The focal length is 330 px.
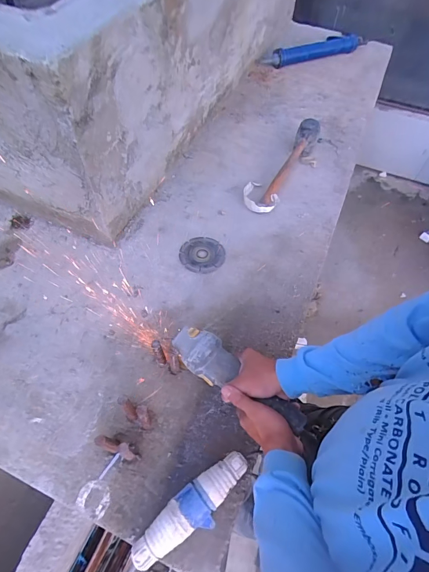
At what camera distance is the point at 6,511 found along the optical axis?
1087 mm

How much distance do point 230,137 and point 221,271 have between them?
0.490 metres

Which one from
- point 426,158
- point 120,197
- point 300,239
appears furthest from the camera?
point 426,158

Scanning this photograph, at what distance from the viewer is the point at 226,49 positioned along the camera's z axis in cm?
89.8

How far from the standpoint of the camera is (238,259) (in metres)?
0.762

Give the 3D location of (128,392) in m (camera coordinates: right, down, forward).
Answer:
(-0.157, 0.194, 0.602)

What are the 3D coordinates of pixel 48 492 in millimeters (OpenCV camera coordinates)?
(-261, 325, 519)

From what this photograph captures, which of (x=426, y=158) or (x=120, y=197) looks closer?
(x=120, y=197)

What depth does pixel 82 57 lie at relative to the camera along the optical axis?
47.9 cm

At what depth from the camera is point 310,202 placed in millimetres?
875

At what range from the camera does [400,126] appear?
1633 mm

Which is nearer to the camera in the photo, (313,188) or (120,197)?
(120,197)

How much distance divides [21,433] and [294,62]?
129.2 centimetres

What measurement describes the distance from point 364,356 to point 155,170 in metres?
0.641

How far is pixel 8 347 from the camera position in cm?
63.1

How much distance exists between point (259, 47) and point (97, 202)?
0.836 meters

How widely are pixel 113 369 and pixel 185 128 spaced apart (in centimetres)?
63.1

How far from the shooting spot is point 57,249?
746 millimetres

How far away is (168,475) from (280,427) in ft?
0.691

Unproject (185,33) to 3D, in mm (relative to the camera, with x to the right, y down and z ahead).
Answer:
(-60, -521, 680)

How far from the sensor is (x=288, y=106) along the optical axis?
106.9 centimetres

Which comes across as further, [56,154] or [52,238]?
[52,238]

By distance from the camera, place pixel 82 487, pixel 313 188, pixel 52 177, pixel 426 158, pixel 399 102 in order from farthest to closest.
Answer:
pixel 426 158 > pixel 399 102 > pixel 313 188 > pixel 52 177 > pixel 82 487
